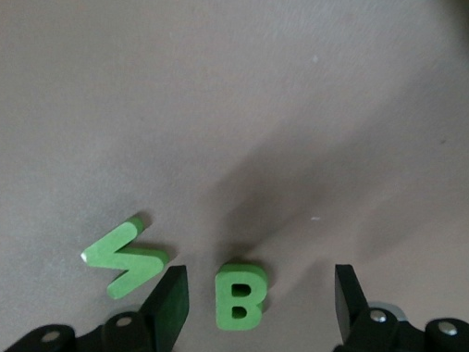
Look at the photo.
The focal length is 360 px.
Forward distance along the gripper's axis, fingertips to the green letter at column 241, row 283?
About 0.7 cm.

